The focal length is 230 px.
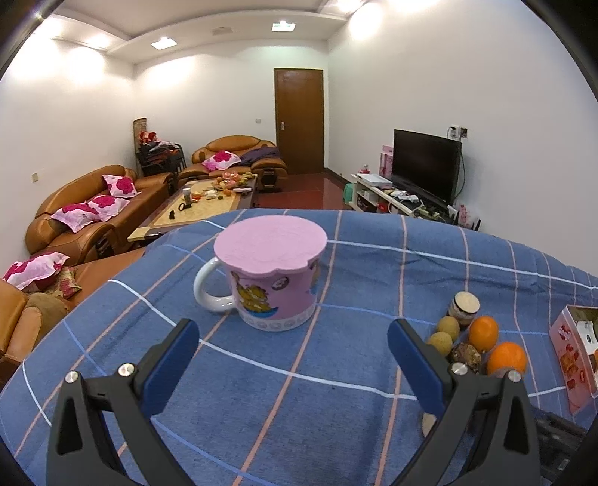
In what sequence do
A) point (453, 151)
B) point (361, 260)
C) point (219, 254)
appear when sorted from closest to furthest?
point (219, 254) → point (361, 260) → point (453, 151)

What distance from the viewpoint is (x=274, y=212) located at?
13.94 inches

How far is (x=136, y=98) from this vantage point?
2.723 metres

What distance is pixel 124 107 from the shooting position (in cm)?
258.1

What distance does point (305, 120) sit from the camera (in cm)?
365.0

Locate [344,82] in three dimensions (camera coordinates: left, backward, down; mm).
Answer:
(-794, -2701, -2657)

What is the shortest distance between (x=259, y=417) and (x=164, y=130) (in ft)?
14.720

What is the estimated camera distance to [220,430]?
12.3 cm

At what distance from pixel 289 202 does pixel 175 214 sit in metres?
1.671

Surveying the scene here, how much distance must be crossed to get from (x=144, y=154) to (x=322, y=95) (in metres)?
3.269

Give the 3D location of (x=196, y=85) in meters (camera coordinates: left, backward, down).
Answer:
(1.672, -2.936, -2.976)

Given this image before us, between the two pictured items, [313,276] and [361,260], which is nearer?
[313,276]

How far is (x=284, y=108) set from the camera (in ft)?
11.398

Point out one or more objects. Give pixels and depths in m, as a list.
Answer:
- pink cartoon mug (271, 276): 0.172 m
- pink lid (270, 245): 0.193 m

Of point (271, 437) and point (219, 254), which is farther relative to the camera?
point (219, 254)

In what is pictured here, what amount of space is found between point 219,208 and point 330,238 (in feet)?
4.313

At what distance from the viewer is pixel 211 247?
298 mm

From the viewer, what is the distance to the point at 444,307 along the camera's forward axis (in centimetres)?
21.7
